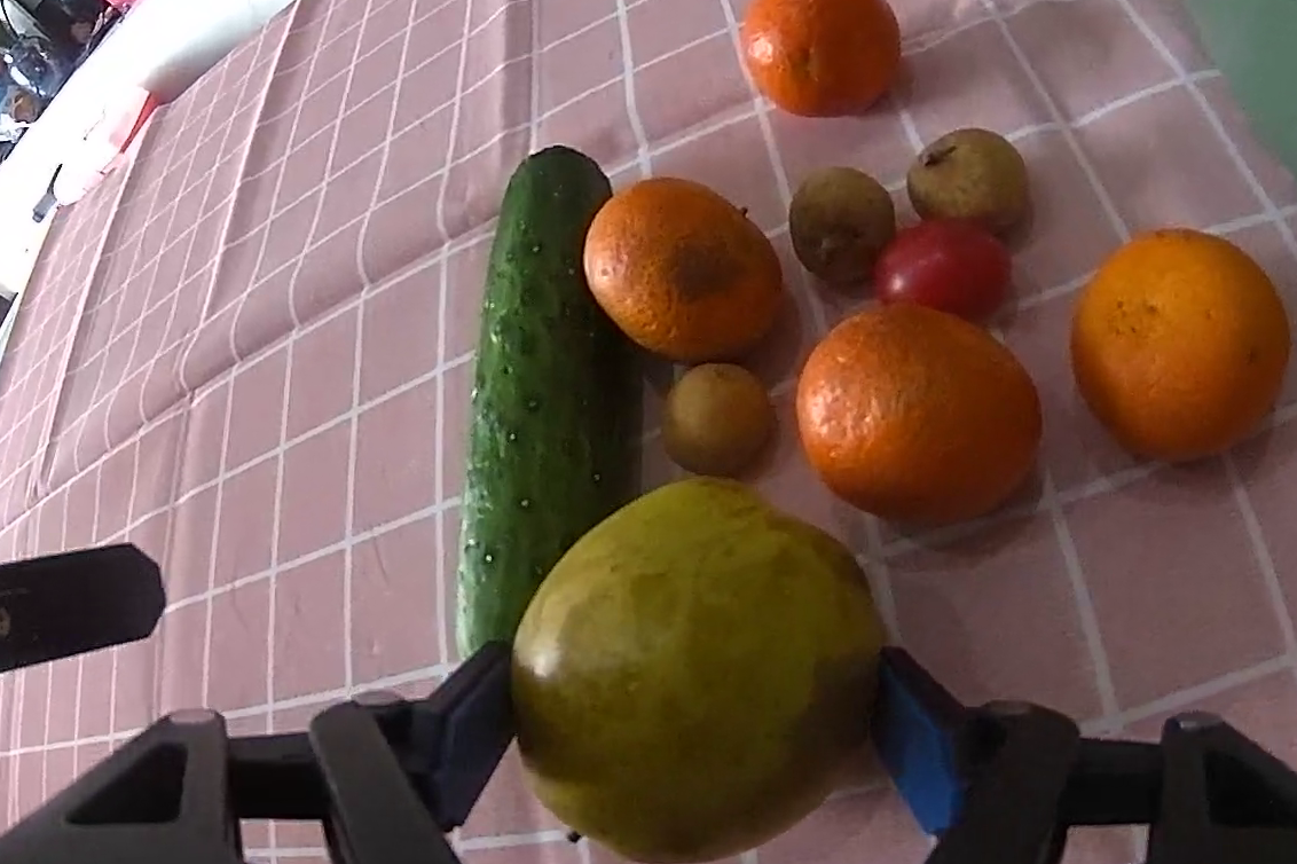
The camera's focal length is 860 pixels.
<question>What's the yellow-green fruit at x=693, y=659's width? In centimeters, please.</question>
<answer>The yellow-green fruit at x=693, y=659: about 5.2 cm.</answer>
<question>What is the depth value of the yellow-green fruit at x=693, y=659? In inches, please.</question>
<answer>Roughly 4.4 in.</answer>
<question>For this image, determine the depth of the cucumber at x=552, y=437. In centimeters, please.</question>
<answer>Roughly 18.8 cm from the viewpoint.</answer>
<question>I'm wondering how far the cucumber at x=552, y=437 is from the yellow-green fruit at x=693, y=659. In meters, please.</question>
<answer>That's roughly 0.088 m.</answer>
